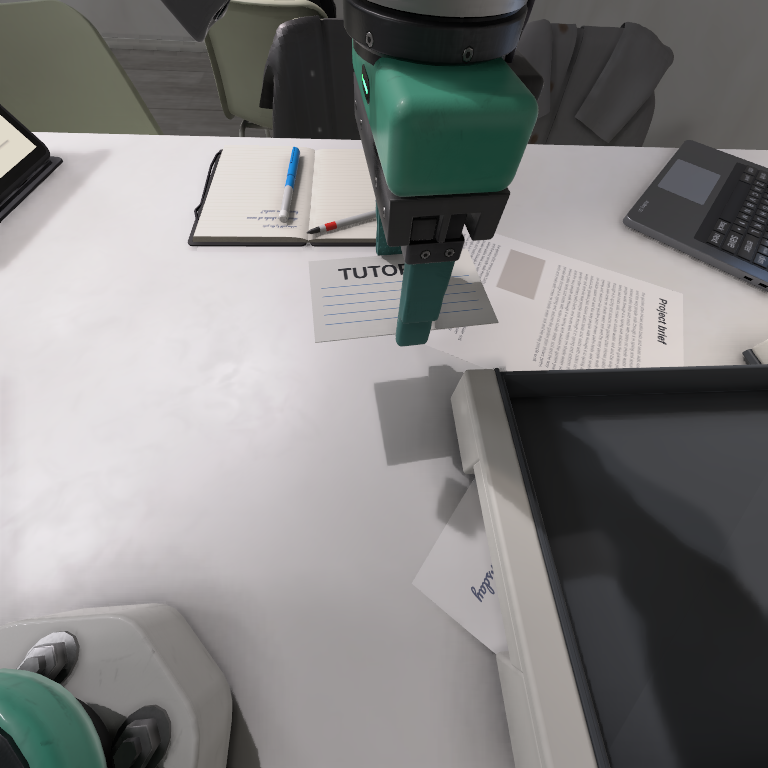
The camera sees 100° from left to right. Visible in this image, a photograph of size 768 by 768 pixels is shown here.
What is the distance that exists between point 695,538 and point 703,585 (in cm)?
3.1

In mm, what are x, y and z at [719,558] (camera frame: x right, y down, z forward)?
(242, 126, 230)

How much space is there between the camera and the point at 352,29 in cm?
10.7

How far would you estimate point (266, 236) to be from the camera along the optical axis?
381 mm

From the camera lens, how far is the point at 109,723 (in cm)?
15.6

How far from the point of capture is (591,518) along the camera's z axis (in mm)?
238

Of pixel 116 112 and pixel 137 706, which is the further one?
pixel 116 112

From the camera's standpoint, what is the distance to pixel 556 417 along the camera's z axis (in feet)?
0.908

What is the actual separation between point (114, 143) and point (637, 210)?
76.8cm

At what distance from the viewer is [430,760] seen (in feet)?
0.614

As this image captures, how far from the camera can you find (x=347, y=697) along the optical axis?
0.651 feet

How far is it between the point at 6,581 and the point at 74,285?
284mm

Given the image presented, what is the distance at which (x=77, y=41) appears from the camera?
75.7cm

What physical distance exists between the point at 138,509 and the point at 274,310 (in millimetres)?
212

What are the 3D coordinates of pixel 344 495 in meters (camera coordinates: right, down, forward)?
(-0.032, 0.089, 0.255)

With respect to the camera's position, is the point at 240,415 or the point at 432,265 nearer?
the point at 432,265

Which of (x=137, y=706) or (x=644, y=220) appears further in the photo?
(x=644, y=220)

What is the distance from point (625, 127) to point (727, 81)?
44.5 cm

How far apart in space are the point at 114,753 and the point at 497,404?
269 millimetres

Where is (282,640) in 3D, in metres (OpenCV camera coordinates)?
(-0.067, 0.169, 0.210)

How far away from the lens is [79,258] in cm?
36.4

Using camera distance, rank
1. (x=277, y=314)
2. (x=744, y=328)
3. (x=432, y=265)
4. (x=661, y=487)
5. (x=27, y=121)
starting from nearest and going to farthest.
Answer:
(x=432, y=265)
(x=661, y=487)
(x=277, y=314)
(x=744, y=328)
(x=27, y=121)

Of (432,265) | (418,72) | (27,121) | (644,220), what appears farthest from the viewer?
(27,121)
